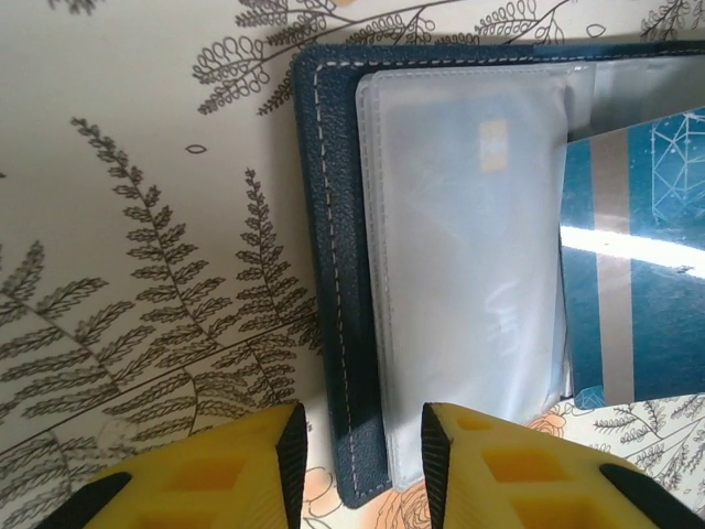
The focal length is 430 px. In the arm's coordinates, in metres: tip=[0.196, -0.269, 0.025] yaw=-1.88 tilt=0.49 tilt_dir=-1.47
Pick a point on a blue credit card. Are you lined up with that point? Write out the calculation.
Blue credit card: at (633, 276)
Spot straight below the gripper: (354, 410)
Error right in the image ≈ 0.077 m
Error up in the image ≈ 0.024 m
Image right, in the arm's axes = (cos(yaw), sin(yaw)) = (cos(-1.88), sin(-1.88)) = (-0.304, -0.953)
Image up, in the arm's axes = (-sin(yaw), cos(yaw)) = (0.953, -0.304)
Move = error right × image right + error up × image up = 0.077 × (-0.304, -0.953) + 0.024 × (0.953, -0.304) = (-0.001, -0.081) m
Goal = tip + move = (0.196, -0.269) + (-0.001, -0.081) = (0.195, -0.350) m
Distance to move = √((-0.001)² + (-0.081)²) = 0.081 m
Lined up (within 0.02 m)? 0.081 ≥ 0.02, so no
